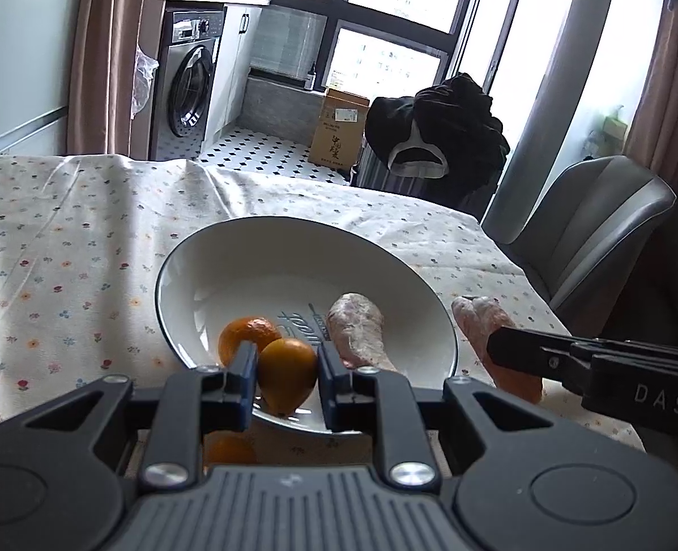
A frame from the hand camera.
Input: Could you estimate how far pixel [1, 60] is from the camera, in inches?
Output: About 23.2 in.
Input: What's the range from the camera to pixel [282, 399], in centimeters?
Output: Depth: 14.1 cm.
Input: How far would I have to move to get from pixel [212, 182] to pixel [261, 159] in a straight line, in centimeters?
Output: Best guess: 201.3 cm.
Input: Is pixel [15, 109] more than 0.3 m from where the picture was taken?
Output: Yes.
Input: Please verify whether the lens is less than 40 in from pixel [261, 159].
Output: No.
